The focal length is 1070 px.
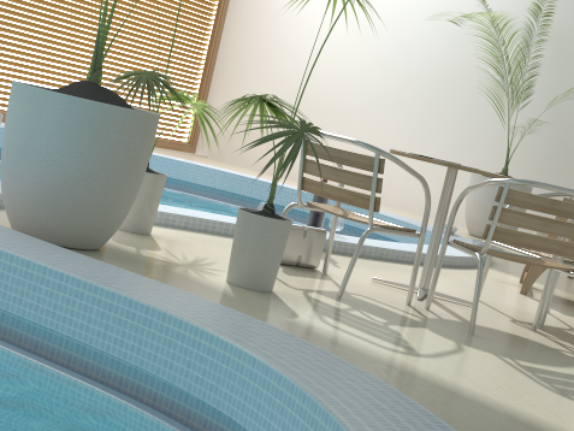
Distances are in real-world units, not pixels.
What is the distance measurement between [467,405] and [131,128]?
1.89 m

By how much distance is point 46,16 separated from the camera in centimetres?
1239

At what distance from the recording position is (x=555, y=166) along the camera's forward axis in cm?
1205

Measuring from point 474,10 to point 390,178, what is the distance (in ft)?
7.37

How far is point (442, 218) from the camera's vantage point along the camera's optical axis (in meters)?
5.73

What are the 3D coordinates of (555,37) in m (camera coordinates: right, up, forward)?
(3.03, 2.01, 12.12)

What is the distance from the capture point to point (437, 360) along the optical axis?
4019 mm

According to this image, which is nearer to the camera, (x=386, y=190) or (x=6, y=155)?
(x=6, y=155)

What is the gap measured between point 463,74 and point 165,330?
990 centimetres

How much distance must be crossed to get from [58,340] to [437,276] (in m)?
2.16

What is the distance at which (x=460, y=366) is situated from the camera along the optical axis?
4.01 m

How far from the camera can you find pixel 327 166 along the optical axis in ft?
17.1

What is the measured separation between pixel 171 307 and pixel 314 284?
1862 mm

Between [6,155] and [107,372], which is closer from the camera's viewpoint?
[107,372]

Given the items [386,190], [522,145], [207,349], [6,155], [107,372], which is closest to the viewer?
[207,349]

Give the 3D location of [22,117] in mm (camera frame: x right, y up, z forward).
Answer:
(-1106, 410, 4423)

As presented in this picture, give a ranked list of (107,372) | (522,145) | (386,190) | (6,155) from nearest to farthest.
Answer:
(107,372) → (6,155) → (522,145) → (386,190)

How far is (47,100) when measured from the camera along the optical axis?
4365 millimetres

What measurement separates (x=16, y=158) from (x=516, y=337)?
243 cm

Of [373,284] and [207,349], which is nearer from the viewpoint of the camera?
[207,349]

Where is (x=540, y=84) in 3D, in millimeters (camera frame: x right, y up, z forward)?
(2880, 1483, 12186)

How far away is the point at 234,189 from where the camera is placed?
11.3 meters

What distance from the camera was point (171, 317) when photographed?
333 cm
